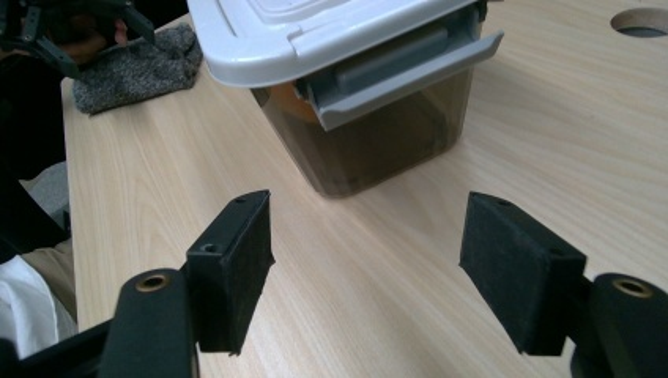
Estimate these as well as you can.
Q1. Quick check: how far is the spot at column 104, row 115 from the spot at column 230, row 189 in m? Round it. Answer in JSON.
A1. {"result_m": 0.26}

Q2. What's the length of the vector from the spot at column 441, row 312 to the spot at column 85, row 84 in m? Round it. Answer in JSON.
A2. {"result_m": 0.48}

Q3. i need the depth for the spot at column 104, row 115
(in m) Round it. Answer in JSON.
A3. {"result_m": 0.43}

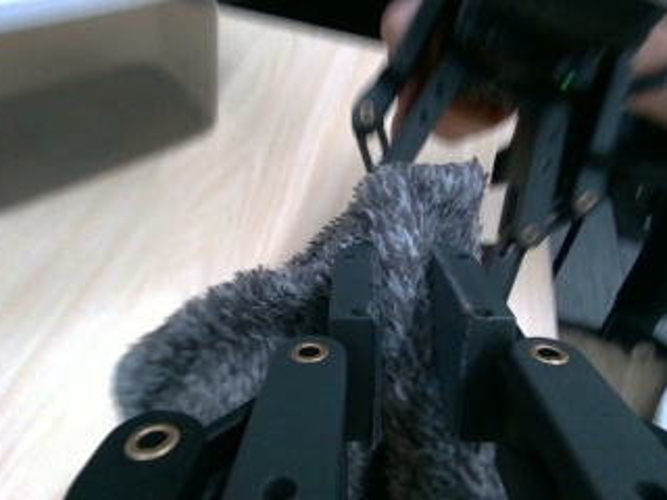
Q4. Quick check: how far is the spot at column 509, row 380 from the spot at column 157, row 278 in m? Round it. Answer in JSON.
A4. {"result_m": 0.25}

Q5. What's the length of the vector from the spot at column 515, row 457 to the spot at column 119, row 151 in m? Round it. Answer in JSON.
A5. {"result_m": 0.32}

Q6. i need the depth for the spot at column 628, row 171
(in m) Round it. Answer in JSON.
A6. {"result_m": 0.32}

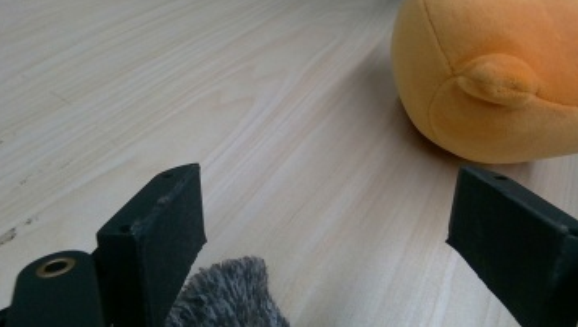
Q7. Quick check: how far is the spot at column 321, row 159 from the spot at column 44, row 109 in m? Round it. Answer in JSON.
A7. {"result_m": 0.17}

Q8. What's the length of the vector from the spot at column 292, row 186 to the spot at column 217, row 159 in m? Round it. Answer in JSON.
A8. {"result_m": 0.05}

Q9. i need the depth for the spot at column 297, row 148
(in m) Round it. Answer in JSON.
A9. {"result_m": 0.22}

